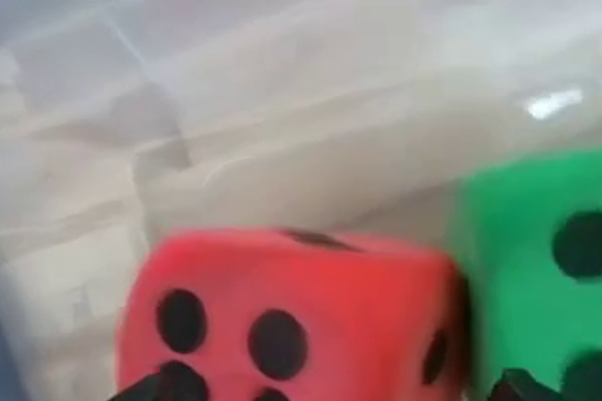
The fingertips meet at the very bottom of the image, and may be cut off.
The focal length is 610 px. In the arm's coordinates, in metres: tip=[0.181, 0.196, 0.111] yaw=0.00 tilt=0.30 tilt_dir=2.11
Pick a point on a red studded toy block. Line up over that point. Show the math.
Red studded toy block: pixel (292, 324)
Spot straight below the gripper: (335, 362)
Error right in the picture: about -0.010 m
Error up in the picture: about 0.008 m
Picture right, in the arm's axes = (cos(yaw), sin(yaw)) = (cos(0.00), sin(0.00)) = (1.000, 0.000)
Picture up, in the arm's axes = (-sin(yaw), cos(yaw)) = (0.000, 1.000)
Move = error right * picture right + error up * picture up = -0.010 * (1.000, 0.000) + 0.008 * (0.000, 1.000) = (-0.010, 0.008) m
New position = tip + move = (0.181, 0.196) + (-0.010, 0.008) = (0.171, 0.204) m
Distance to move = sqrt((-0.010)^2 + 0.008^2) = 0.013 m
Lined up already (within 0.02 m)? 0.013 < 0.02, so yes
